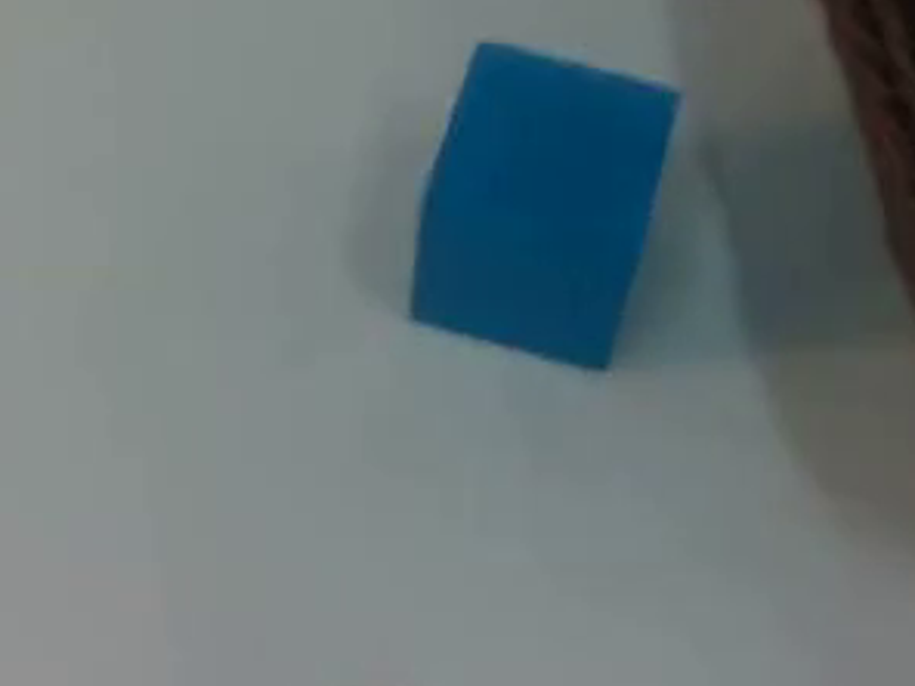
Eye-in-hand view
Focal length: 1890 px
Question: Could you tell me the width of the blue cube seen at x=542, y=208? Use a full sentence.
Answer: The width across the blue cube seen at x=542, y=208 works out to 4.9 centimetres.

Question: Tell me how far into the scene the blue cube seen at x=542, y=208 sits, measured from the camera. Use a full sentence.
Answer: The distance between the lens and the blue cube seen at x=542, y=208 is 41.3 centimetres.

